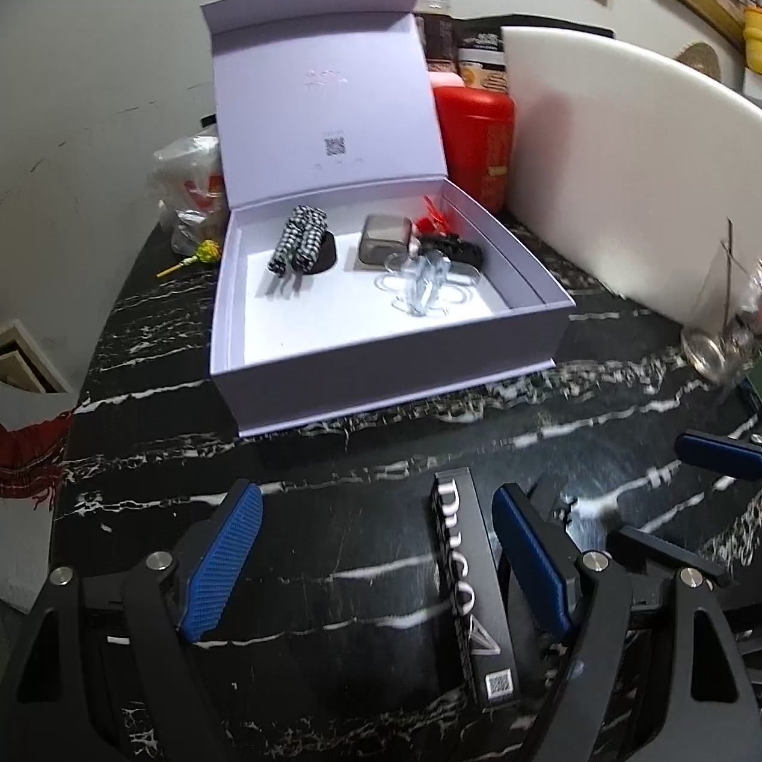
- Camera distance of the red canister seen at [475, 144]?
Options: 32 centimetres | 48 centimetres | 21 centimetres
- 32 centimetres
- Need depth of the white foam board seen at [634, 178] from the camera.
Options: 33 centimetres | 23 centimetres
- 23 centimetres
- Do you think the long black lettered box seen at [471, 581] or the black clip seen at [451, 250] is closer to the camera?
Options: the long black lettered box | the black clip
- the long black lettered box
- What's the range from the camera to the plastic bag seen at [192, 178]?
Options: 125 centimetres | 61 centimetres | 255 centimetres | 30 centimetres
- 30 centimetres
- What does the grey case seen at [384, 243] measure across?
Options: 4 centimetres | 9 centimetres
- 4 centimetres
